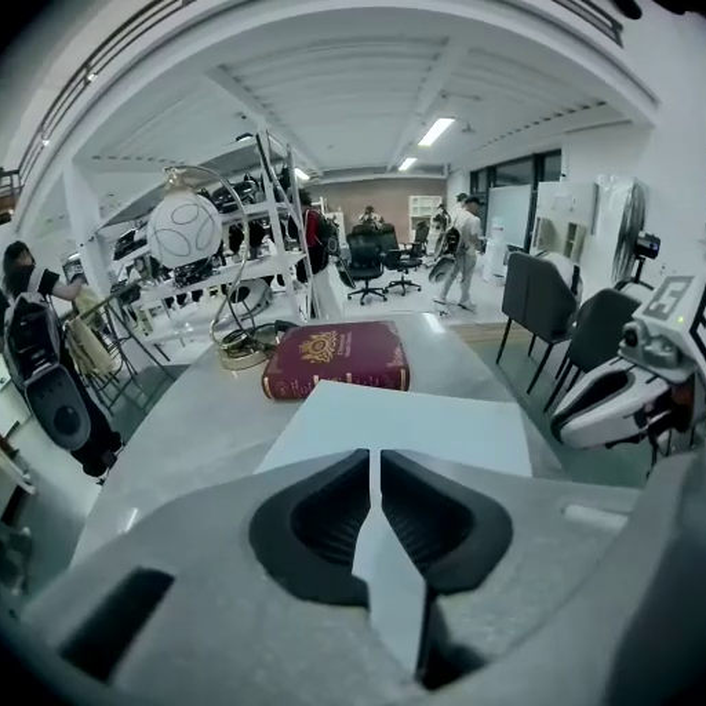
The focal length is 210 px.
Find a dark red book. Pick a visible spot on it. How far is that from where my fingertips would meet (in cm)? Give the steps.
Where the fingertips would meet: pixel (388, 441), depth ~ 11.0 cm
Dark red book: pixel (335, 360), depth ~ 31.9 cm
Ahead = object depth - fingertip depth = 31.9 - 11.0 = 20.9 cm
Right of the fingertips ~ -6.8 cm
Down from the fingertips ~ -3.1 cm
Total distance = sqrt(ahead**2 + right**2 + down**2) = sqrt(20.9**2 + (-6.8)**2 + (-3.1)**2) = 22.2 cm
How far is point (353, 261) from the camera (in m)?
3.316
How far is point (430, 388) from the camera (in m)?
0.324
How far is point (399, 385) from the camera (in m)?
0.306
